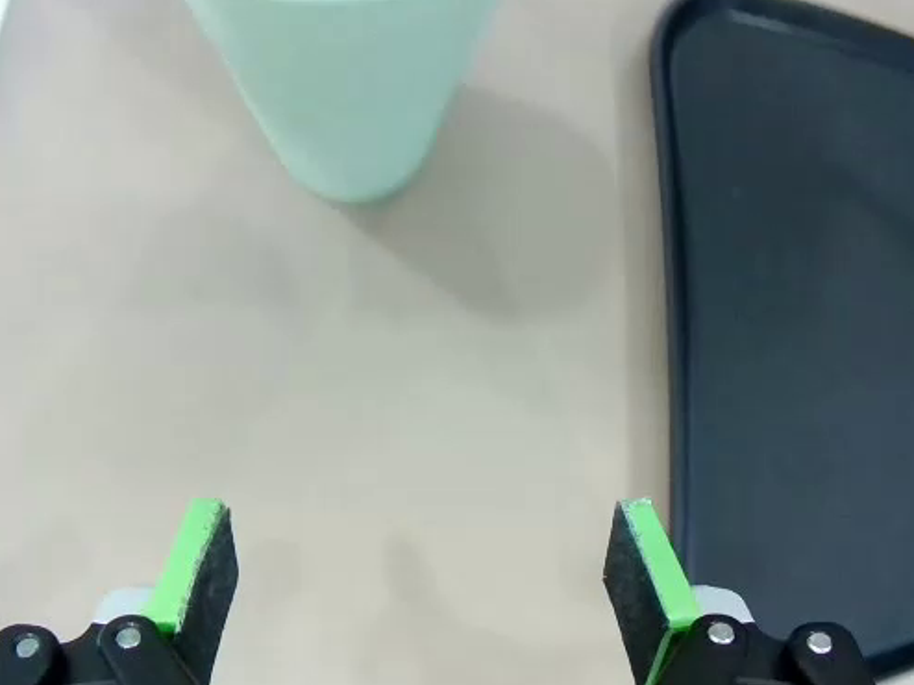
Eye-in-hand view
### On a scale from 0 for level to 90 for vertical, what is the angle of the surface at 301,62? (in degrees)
85°

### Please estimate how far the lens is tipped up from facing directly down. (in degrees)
8°

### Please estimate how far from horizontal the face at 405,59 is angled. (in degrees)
85°

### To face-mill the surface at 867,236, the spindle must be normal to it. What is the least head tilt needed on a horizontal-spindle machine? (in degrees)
90°

